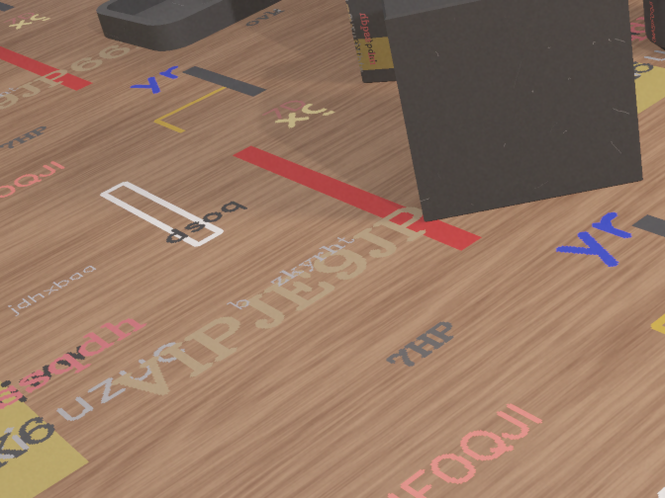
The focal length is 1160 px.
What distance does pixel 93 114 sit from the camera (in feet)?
1.908

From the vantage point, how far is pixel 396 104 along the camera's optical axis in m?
0.516

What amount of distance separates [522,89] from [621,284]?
0.253 ft

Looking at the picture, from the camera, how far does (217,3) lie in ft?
2.112

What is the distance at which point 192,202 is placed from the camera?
475mm

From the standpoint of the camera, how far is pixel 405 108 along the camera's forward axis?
1.305 feet

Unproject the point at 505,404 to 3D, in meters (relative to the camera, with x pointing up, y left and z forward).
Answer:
(-0.044, -0.049, 0.326)

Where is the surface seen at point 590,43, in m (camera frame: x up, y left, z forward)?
(0.069, -0.086, 0.387)

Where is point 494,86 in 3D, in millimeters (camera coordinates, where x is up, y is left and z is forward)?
(55, -55, 394)

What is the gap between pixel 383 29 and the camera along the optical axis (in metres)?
0.524

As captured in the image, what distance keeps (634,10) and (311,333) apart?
27.0 cm

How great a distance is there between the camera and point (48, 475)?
342 millimetres

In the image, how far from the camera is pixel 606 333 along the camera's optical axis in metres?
0.344

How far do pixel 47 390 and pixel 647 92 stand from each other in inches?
10.44

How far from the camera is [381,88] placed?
1.752ft

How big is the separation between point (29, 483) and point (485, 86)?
7.68 inches
